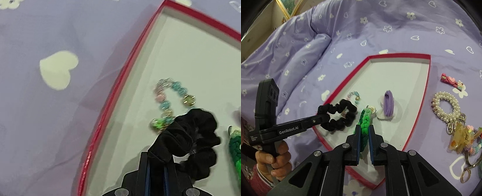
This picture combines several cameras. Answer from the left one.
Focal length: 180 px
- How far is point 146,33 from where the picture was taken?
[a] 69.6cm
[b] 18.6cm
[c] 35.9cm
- [b] 18.6cm
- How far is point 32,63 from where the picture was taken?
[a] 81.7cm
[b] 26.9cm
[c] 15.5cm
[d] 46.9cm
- [c] 15.5cm
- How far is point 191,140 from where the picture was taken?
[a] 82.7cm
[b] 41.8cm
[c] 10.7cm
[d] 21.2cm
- [c] 10.7cm
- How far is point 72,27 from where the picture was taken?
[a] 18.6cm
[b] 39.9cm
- [a] 18.6cm
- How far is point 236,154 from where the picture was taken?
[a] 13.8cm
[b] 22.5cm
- [a] 13.8cm
